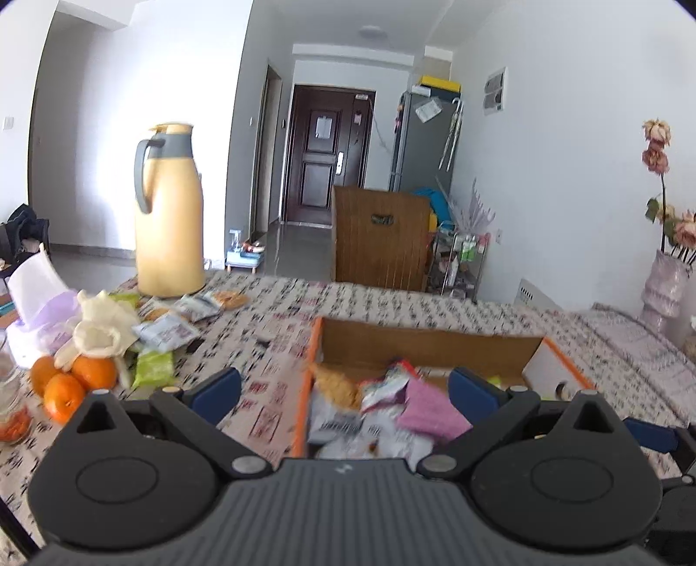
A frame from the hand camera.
**Question:** Looking at this photo, what's the depth of the flask near x=167, y=213?
**Answer:** 19.0 inches

**Question:** distance camera the point at x=600, y=307
**Answer:** 29.5 inches

**Question:** Now find how far the desk near x=270, y=314 is from the pale cloth near x=102, y=325.
**Answer:** 11.0 inches

